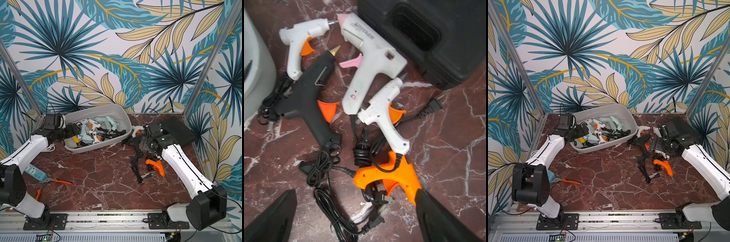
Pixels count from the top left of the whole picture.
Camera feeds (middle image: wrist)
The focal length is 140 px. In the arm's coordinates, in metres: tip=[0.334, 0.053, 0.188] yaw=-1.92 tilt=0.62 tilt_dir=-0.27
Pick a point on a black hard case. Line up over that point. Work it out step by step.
Black hard case: at (437, 31)
Spot straight below the gripper: (360, 163)
Error right in the image ≈ 0.129 m
Error up in the image ≈ 0.202 m
Image right, in the arm's axes = (cos(yaw), sin(yaw)) = (cos(-1.92), sin(-1.92)) = (-0.342, -0.940)
Image up, in the arm's axes = (-sin(yaw), cos(yaw)) = (0.940, -0.342)
Move = error right · image right + error up · image up = 0.129 · (-0.342, -0.940) + 0.202 · (0.940, -0.342) = (0.146, -0.190) m
Goal = tip + move = (0.334, 0.053) + (0.146, -0.190) = (0.480, -0.137) m
Length of the move = √(0.146² + (-0.190)²) = 0.240 m
Lined up to begin with (within 0.02 m)? 0.240 ≥ 0.02, so no
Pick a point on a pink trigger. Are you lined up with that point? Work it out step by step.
Pink trigger: at (353, 62)
Spot straight below the gripper: (360, 163)
Error right in the image ≈ -0.013 m
Error up in the image ≈ 0.178 m
Image right, in the arm's axes = (cos(yaw), sin(yaw)) = (cos(-1.92), sin(-1.92)) = (-0.342, -0.940)
Image up, in the arm's axes = (-sin(yaw), cos(yaw)) = (0.940, -0.342)
Move = error right · image right + error up · image up = -0.013 · (-0.342, -0.940) + 0.178 · (0.940, -0.342) = (0.172, -0.049) m
Goal = tip + move = (0.334, 0.053) + (0.172, -0.049) = (0.506, 0.004) m
Length of the move = √(0.172² + (-0.049)²) = 0.179 m
Lined up (within 0.02 m)? 0.179 ≥ 0.02, so no
